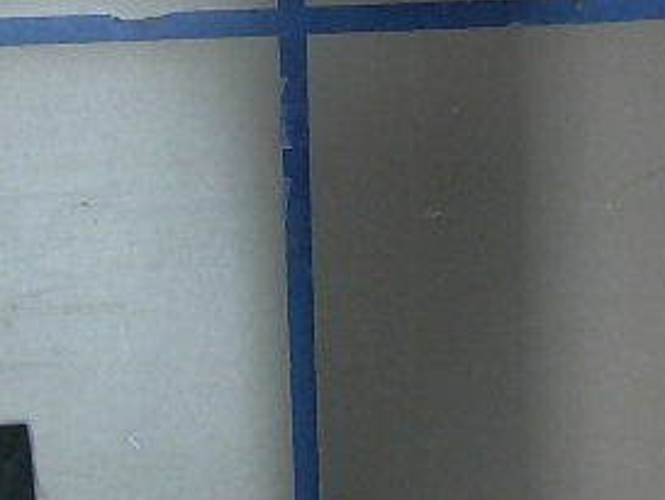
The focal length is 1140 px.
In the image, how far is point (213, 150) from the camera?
16.38 inches

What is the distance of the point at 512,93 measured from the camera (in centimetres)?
41.4

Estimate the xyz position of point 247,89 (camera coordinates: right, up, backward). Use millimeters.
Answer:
(-31, 58, -409)

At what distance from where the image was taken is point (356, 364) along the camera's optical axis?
446 millimetres

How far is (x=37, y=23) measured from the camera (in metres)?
0.397

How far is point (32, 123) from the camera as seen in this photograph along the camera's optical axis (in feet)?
1.344

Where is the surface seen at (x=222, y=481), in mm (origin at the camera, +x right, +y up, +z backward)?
(-44, -92, -460)

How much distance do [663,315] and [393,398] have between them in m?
0.109

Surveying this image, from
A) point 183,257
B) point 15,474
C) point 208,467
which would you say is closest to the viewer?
point 15,474

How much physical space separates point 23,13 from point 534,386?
0.239 meters

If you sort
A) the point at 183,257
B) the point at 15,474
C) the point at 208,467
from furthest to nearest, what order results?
the point at 208,467 → the point at 183,257 → the point at 15,474

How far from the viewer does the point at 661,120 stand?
16.53 inches

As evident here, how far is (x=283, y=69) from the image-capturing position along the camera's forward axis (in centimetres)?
40.8

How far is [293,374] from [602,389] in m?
0.121

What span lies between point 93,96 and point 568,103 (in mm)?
173

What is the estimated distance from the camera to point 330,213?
426 mm

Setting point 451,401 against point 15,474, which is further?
point 451,401

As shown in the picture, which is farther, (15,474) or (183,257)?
(183,257)

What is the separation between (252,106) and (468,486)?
6.96 inches

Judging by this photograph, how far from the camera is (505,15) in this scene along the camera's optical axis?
1.328 feet

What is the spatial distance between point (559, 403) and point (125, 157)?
194mm

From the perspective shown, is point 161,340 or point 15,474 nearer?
point 15,474

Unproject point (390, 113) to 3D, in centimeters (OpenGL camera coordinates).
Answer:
(2.1, 5.0, -41.5)
